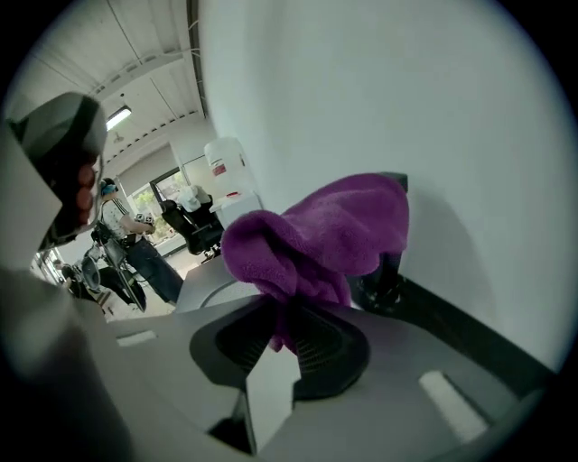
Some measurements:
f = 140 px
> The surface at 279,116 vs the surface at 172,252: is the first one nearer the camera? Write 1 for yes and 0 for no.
1
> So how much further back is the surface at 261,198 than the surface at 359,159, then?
Relative to the surface at 359,159, the surface at 261,198 is further back by 776 mm.
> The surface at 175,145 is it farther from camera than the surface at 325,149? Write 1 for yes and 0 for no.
1
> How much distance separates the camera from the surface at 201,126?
Along the camera's viewing axis, the surface at 201,126 is 2434 mm out.
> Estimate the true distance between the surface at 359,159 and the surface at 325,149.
Measured point to point, the surface at 359,159 and the surface at 325,149 are 82 mm apart.
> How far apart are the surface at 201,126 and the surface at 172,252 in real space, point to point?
From the surface at 201,126 to the surface at 172,252 it is 3614 mm.
